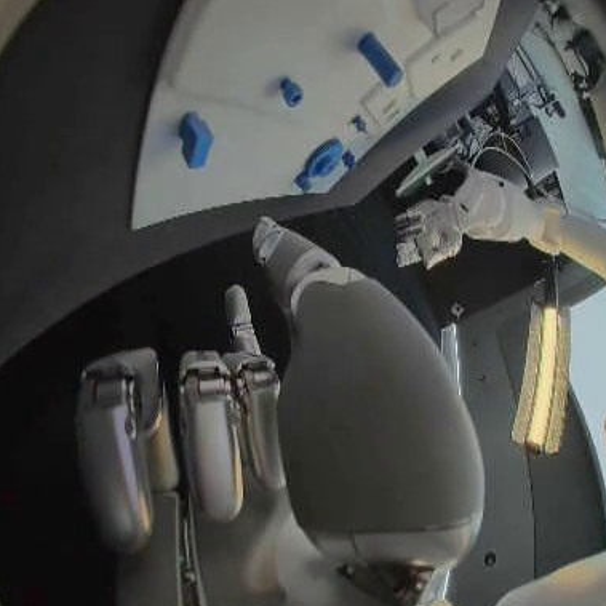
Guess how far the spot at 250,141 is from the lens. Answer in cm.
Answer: 17.1
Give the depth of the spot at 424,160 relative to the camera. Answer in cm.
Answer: 141.8
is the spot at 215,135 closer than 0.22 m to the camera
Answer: Yes.
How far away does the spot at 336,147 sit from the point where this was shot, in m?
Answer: 0.265
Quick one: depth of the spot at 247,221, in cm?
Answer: 33.1
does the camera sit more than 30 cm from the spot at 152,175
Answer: No.
